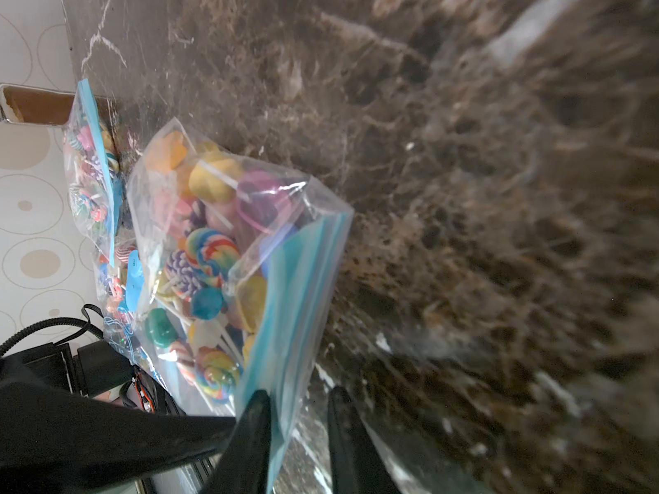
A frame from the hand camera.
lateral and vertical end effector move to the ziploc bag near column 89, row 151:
left by 20.8 centimetres / up by 4.3 centimetres
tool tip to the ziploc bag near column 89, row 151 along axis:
21.8 centimetres
